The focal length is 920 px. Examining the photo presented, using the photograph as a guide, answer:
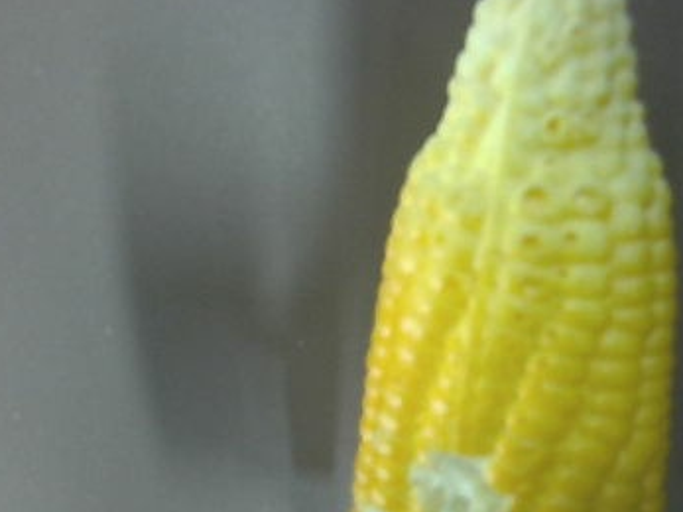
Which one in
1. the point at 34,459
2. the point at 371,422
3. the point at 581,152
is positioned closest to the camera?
the point at 581,152

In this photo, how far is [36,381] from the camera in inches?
6.77

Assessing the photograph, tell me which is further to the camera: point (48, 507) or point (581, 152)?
point (48, 507)

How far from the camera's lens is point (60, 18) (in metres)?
0.147

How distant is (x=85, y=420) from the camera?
174 mm

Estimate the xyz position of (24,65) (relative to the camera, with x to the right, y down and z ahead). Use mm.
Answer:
(-50, -30, 151)

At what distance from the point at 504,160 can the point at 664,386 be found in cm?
3.7

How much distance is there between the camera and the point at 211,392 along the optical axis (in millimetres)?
167

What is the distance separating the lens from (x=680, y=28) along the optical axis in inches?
5.23

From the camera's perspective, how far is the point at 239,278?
15.8cm

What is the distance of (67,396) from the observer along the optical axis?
6.77 inches

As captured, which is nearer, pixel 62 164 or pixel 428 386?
pixel 428 386

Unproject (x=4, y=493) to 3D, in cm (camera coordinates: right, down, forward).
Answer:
(-6.4, 4.5, 18.2)

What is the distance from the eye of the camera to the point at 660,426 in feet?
0.383

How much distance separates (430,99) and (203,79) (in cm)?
3.5

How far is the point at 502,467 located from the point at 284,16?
2.92 inches

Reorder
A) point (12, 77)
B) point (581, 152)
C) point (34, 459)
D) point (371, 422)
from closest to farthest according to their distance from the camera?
point (581, 152) → point (371, 422) → point (12, 77) → point (34, 459)

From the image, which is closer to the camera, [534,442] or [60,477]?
[534,442]

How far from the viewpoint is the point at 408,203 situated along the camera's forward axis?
12.2cm

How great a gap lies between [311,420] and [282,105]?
0.057m

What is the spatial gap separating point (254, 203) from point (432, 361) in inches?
1.94

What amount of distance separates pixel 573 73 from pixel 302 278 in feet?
0.210

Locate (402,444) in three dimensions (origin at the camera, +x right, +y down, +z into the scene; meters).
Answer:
(0.008, 0.025, 0.122)
